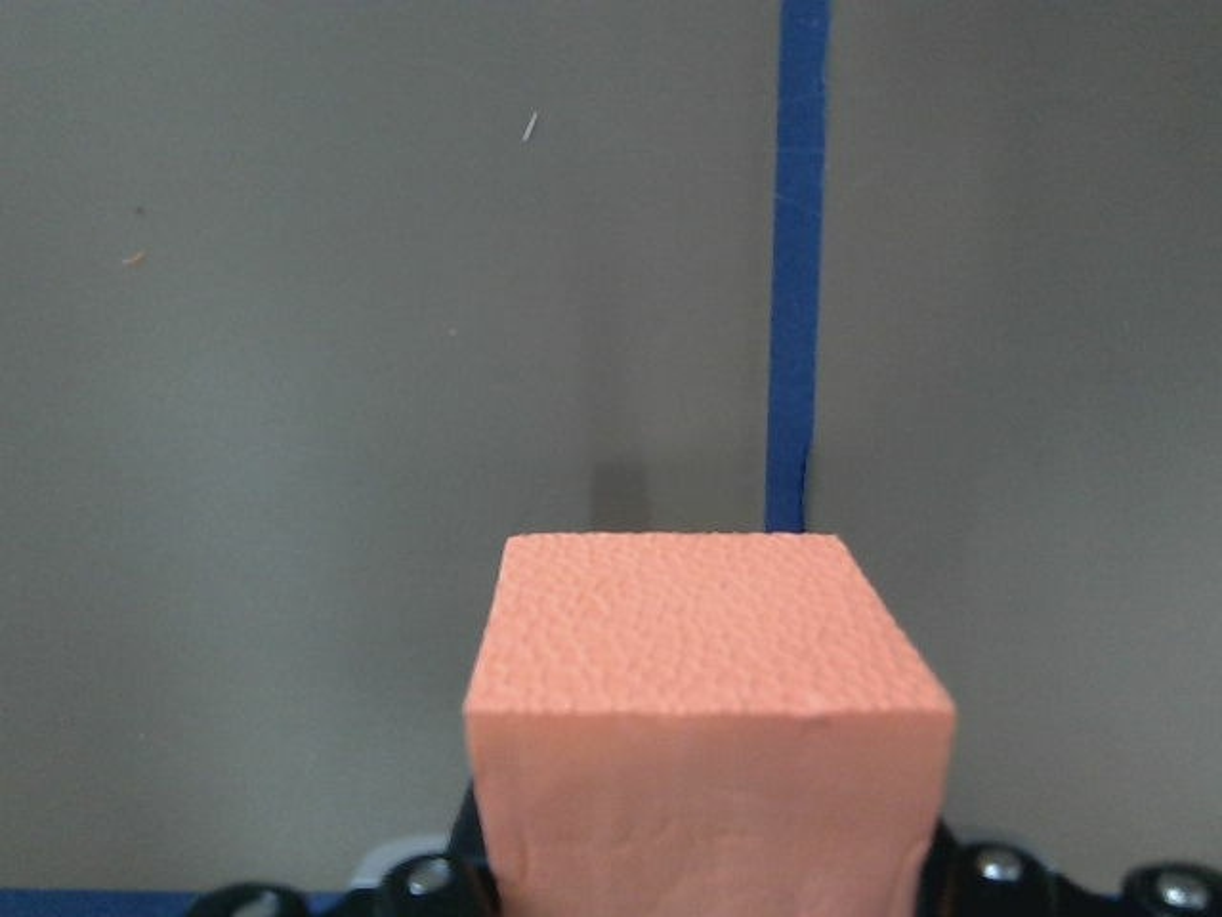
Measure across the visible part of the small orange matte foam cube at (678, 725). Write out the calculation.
Physical span ~ 6.1 cm
Opposite edges: (466, 725), (953, 725)
Span in pixels = 953 - 466 = 487 px
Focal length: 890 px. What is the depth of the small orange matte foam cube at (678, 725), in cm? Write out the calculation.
Distance = focal length * physical span / span in pixels = 890 * 6.1 / 487 = 11.1 cm
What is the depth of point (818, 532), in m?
0.20
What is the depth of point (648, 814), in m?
0.11
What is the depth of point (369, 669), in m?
0.20
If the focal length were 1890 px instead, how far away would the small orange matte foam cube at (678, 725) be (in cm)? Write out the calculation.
Distance = focal length * physical span / span in pixels = 1890 * 6.1 / 487 = 23.7 cm
